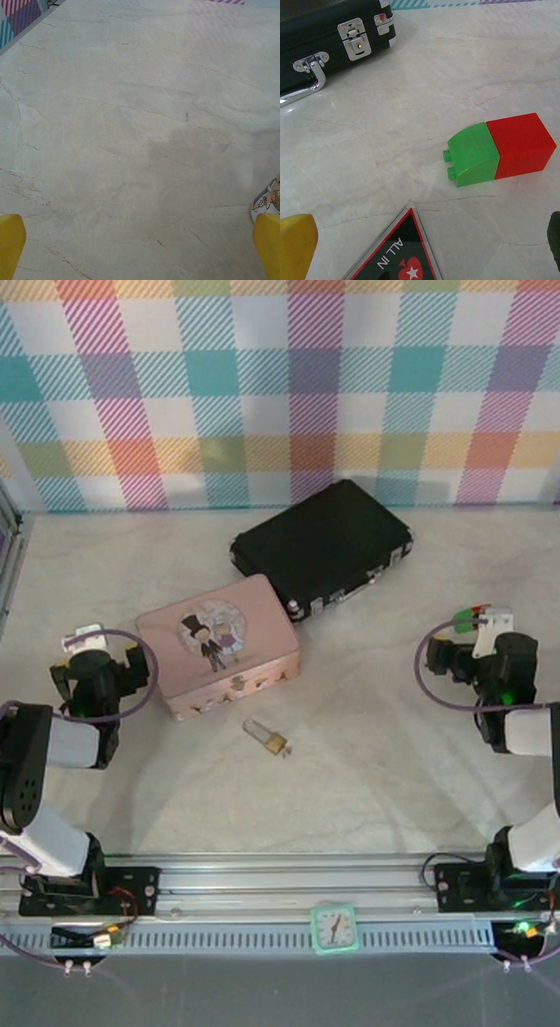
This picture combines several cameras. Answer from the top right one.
Operator: What distance is the green-and-red plastic block at pixel column 500, row 149 from the camera at? Use mm. A rough figure will do.
Robot: Roughly 155 mm
Operator: Looking at the image, how far left or right of the fingertips is the green-and-red plastic block at pixel column 500, row 149? Use mm. A rough figure will do.
Robot: Right 46 mm
